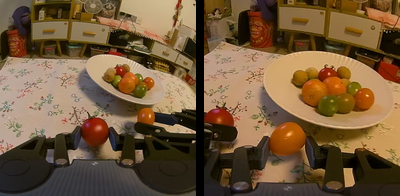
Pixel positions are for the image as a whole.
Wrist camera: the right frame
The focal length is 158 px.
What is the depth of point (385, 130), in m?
0.200
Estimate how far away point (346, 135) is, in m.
0.194
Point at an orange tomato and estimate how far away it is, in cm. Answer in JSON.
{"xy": [288, 138], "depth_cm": 13.0}
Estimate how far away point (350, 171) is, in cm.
15.2
